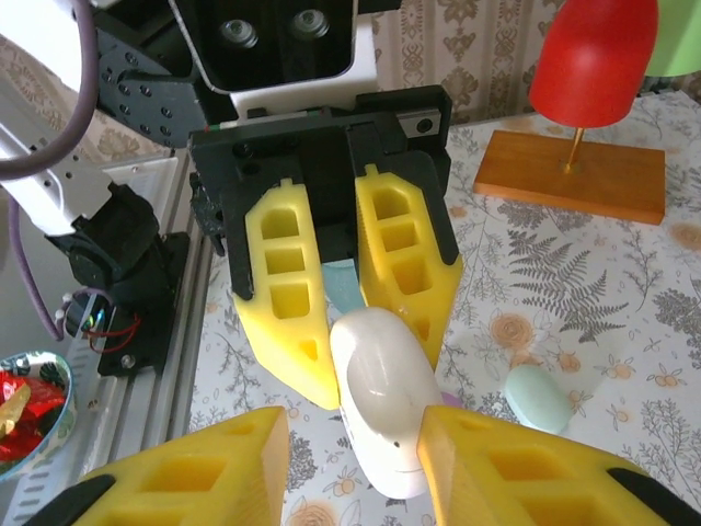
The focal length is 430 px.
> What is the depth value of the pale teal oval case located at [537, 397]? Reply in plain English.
From where the picture was taken, the pale teal oval case located at [537, 397] is about 35.0 centimetres away.
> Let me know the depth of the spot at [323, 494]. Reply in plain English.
From where the picture was taken, the spot at [323, 494] is about 34.7 centimetres away.
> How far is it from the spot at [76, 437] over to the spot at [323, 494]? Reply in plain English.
Going straight from the spot at [76, 437] to the spot at [323, 494] covers 24.9 centimetres.
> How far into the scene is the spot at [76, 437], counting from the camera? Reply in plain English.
Judging by eye, the spot at [76, 437] is 40.4 centimetres from the camera.
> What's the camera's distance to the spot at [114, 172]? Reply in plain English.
The depth of the spot at [114, 172] is 69.2 centimetres.
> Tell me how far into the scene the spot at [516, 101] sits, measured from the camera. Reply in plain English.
From the viewpoint of this photo, the spot at [516, 101] is 71.9 centimetres away.
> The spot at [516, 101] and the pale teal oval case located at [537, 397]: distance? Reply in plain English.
The estimated distance from the pale teal oval case located at [537, 397] to the spot at [516, 101] is 54.6 centimetres.
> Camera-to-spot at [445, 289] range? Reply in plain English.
The spot at [445, 289] has a depth from the camera of 12.0 centimetres.
